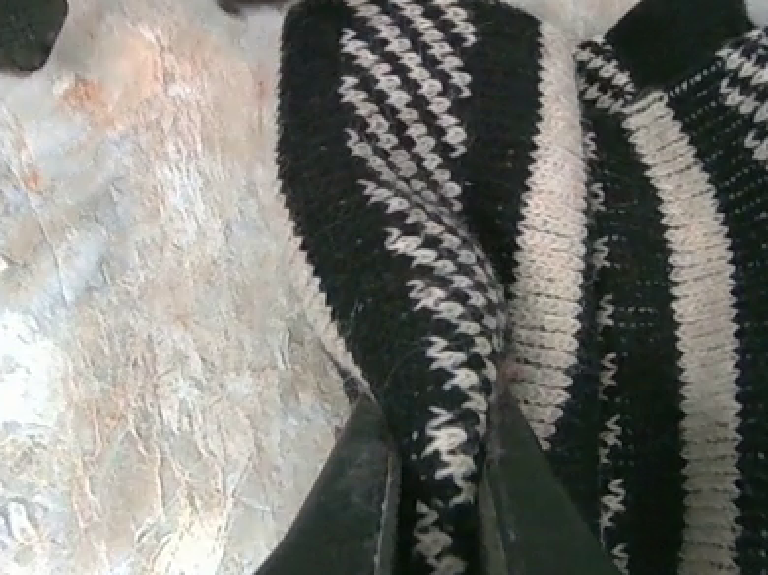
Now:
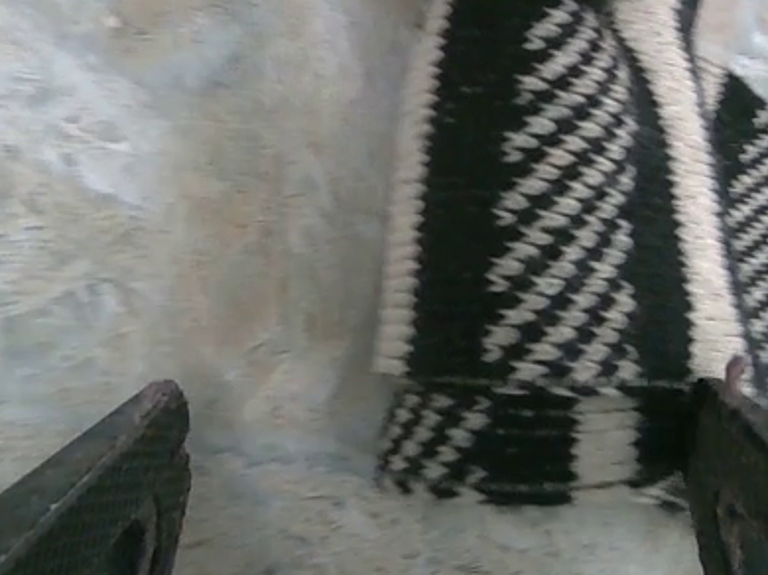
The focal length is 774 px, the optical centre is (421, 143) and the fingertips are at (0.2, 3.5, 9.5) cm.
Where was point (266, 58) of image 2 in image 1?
[130, 248]
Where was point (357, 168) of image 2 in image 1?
[224, 326]
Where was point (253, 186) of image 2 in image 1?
[127, 375]
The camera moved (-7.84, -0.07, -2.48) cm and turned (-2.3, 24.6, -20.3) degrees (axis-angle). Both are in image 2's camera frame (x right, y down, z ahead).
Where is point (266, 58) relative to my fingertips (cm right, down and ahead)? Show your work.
Same point in image 1: (130, 248)
Lens distortion: small
Corrected for the turn = (130, 248) rotated by (2.3, -24.6, 20.3) degrees = (-371, 31)
Parallax in x = -371 - 266 = -637 px
Pixels from centre = -371 - 421 = -792 px
Depth = (focal length * move right - pixels from centre * move ahead) / parallax = (774 * (-7.84) - (-792) * (-2.48)) / (-637) = (-6068.16 - 1964.16) / (-637) = -8032.32 / (-637) = 12.6 cm
Right of the camera = (x - centre x) * depth / focal length = (266 - 421) * 12.6 / 774 = -2.5 cm
Down from the camera = (y - centre y) * depth / focal length = (58 - 143) * 12.6 / 774 = -1.4 cm
Offset = (right, down, depth) - fingertips = (-2.5, -1.4, 12.6) - (0.2, 3.5, 9.5) = (-2.7, -4.9, 3.1) cm
Would the fingertips close on that exact spot? no
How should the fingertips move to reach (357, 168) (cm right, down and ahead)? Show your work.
Same point in image 1: (224, 326)
Lens distortion: small
Corrected for the turn = (224, 326) rotated by (2.3, -24.6, 20.3) degrees = (-258, 168)
Parallax in x = -258 - 357 = -615 px
Pixels from centre = -258 - 421 = -679 px
Depth = (focal length * move right - pixels from centre * move ahead) / parallax = (774 * (-7.84) - (-679) * (-2.48)) / (-615) = (-6068.16 - 1683.92) / (-615) = -7752.08 / (-615) = 12.6 cm
Right of the camera = (x - centre x) * depth / focal length = (357 - 421) * 12.6 / 774 = -1.0 cm
Down from the camera = (y - centre y) * depth / focal length = (168 - 143) * 12.6 / 774 = 0.4 cm
Offset = (right, down, depth) - fingertips = (-1.0, 0.4, 12.6) - (0.2, 3.5, 9.5) = (-1.2, -3.1, 3.1) cm
Would the fingertips close on that exact spot? no
